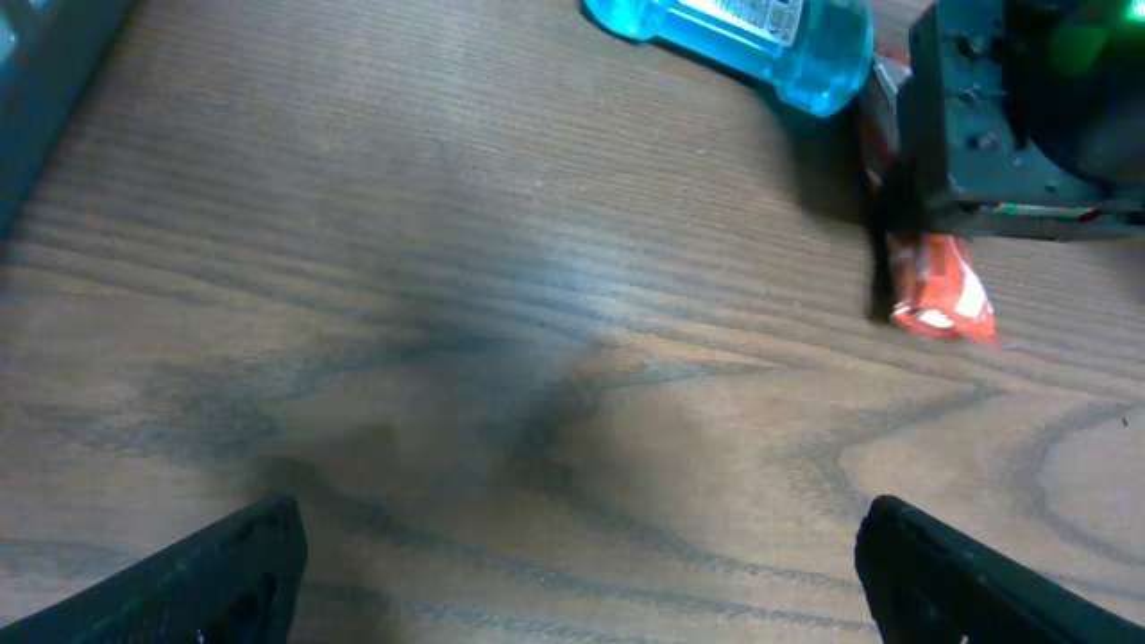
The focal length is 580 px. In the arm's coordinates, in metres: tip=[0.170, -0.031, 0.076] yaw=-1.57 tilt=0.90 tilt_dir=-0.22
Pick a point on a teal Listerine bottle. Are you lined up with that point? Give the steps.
Teal Listerine bottle: at (797, 43)
Going straight down, the gripper lands at: (492, 551)
Error right in the picture ≈ 0.113 m
Error up in the picture ≈ 0.206 m
Picture right, in the arm's axes = (cos(yaw), sin(yaw)) = (cos(-1.57), sin(-1.57)) = (0.001, -1.000)
Picture up, in the arm's axes = (-sin(yaw), cos(yaw)) = (1.000, 0.001)
Move = error right × picture right + error up × picture up = 0.113 × (0.001, -1.000) + 0.206 × (1.000, 0.001) = (0.206, -0.113) m
Target = tip + move = (0.170, -0.031) + (0.206, -0.113) = (0.376, -0.144) m
Length of the move = √(0.206² + (-0.113)²) = 0.235 m
Lined up (within 0.02 m)? 0.235 ≥ 0.02, so no
